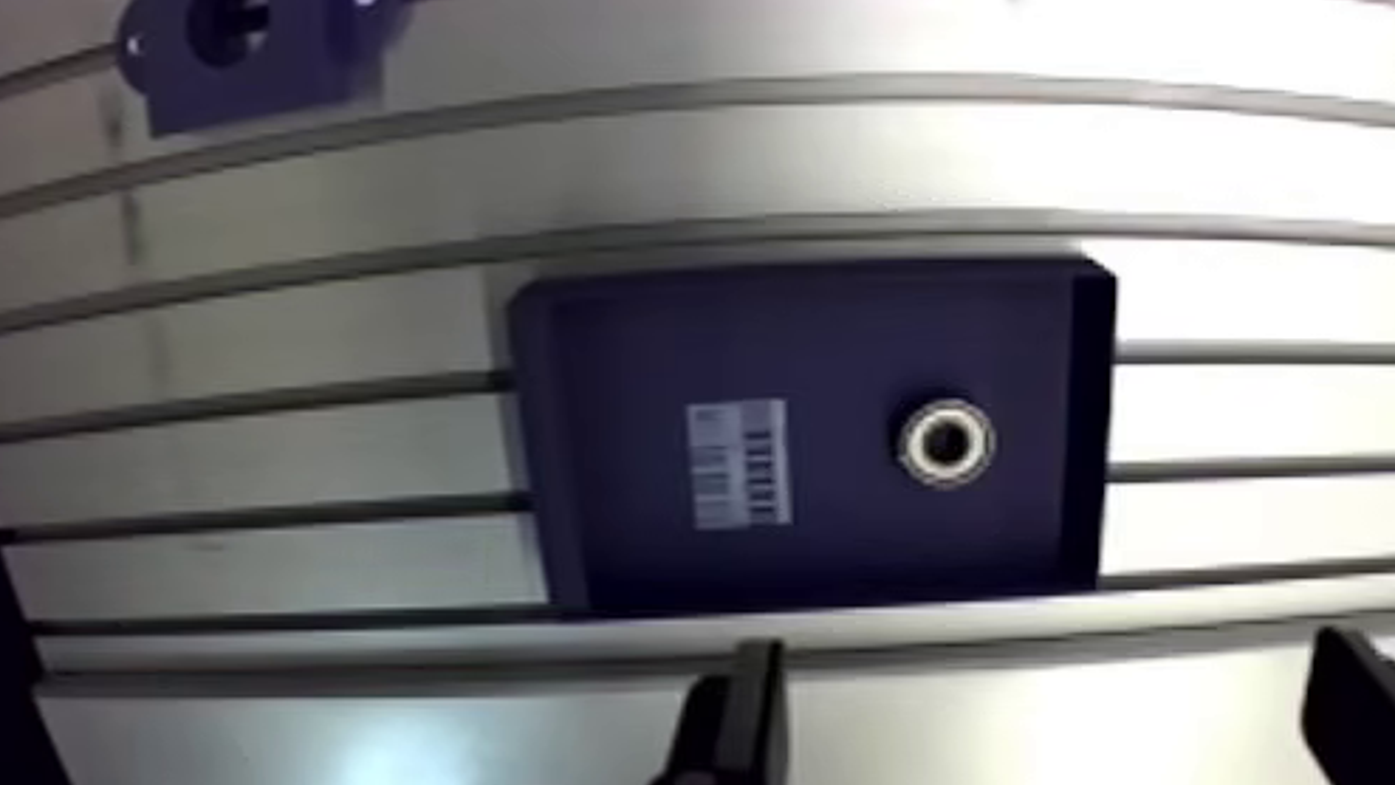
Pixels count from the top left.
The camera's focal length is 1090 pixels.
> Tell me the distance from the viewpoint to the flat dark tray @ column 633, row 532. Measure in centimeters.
Maybe 41.2 cm.
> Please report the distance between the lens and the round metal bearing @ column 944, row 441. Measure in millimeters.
The round metal bearing @ column 944, row 441 sits about 404 mm away.
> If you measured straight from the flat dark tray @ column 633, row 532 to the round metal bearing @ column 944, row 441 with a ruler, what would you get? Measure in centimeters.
Just about 12.3 cm.
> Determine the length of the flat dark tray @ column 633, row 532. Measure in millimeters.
It's 210 mm long.
